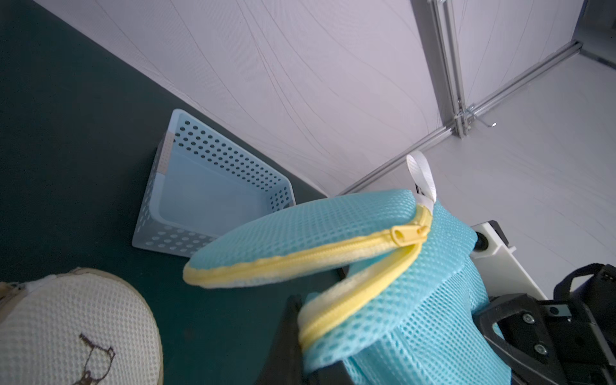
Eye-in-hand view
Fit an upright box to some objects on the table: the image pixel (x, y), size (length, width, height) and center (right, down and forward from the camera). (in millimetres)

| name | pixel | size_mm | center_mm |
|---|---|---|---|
| light blue plastic basket | [202, 186] | [298, 210, 83] | [-143, 16, 409] |

